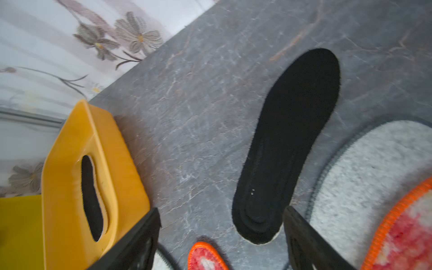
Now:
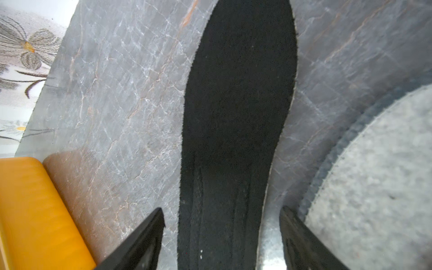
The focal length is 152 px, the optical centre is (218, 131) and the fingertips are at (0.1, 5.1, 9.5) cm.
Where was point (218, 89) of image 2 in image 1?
[289, 100]
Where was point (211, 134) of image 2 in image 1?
[277, 124]
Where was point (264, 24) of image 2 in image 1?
[324, 75]
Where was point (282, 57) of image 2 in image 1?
[329, 93]
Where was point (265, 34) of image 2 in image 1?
[323, 80]
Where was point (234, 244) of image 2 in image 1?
[278, 186]
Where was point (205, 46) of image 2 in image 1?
[285, 76]
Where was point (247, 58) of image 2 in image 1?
[311, 88]
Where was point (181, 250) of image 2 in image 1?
[239, 188]
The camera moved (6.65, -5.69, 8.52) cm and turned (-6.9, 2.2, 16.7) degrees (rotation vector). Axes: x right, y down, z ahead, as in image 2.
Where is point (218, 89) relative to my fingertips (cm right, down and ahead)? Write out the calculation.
In image 1: (289, 100)
Lens distortion: small
Corrected for the turn = (289, 100) rotated by (6.9, -2.2, -16.7) degrees = (270, 62)
Parallax in x = 270 - 218 = 52 px
Pixels from centre = 270 - 218 = 52 px
Depth = (focal length × move right - pixels from centre × move ahead) / parallax = (152 × 6.65 - 52 × 8.52) / 52 = (1010.8 - 443.04) / 52 = 567.76 / 52 = 10.9 cm
Right of the camera ≈ 0.0 cm
Down from the camera ≈ -2.8 cm
Offset = (right, down, depth) - fingertips = (0.0, -2.8, 10.9) - (0.1, 5.1, 9.5) = (-0.1, -7.9, 1.4) cm
Is that point where the fingertips would close? no
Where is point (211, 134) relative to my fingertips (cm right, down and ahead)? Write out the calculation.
In image 1: (277, 124)
Lens distortion: small
Corrected for the turn = (277, 124) rotated by (6.9, -2.2, -16.7) degrees = (264, 90)
Parallax in x = 264 - 211 = 53 px
Pixels from centre = 264 - 218 = 46 px
Depth = (focal length × move right - pixels from centre × move ahead) / parallax = (152 × 6.65 - 46 × 8.52) / 53 = (1010.8 - 391.92) / 53 = 618.88 / 53 = 11.7 cm
Right of the camera = (x - centre x) × depth / focal length = (211 - 218) × 11.7 / 152 = -0.5 cm
Down from the camera = (y - centre y) × depth / focal length = (134 - 131) × 11.7 / 152 = 0.2 cm
Offset = (right, down, depth) - fingertips = (-0.5, 0.2, 11.7) - (0.1, 5.1, 9.5) = (-0.6, -4.9, 2.2) cm
Is that point where the fingertips would close? no
